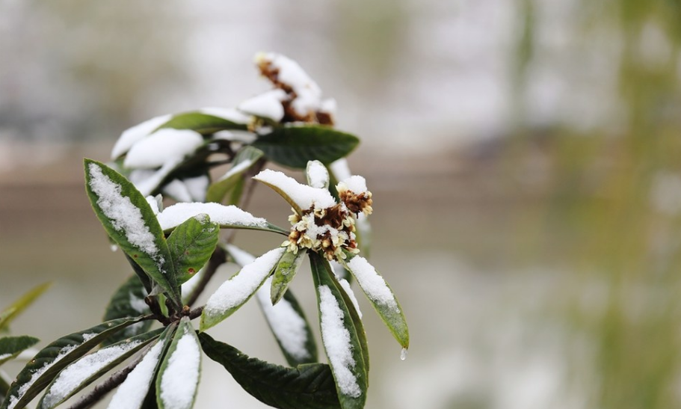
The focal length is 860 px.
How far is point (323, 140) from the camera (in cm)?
109.1
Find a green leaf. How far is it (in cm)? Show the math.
Pixel: (130, 223)
Edges: (87, 159), (181, 303)
Span in pixels = √((181 − 87)² + (303 − 159)²) = 172 px
Physical span ≈ 15.5 cm
Depth = focal length × physical span / span in pixels = 860 × 15.5 / 172 = 77.5 cm
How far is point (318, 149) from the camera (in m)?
1.098
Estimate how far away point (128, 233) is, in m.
0.776
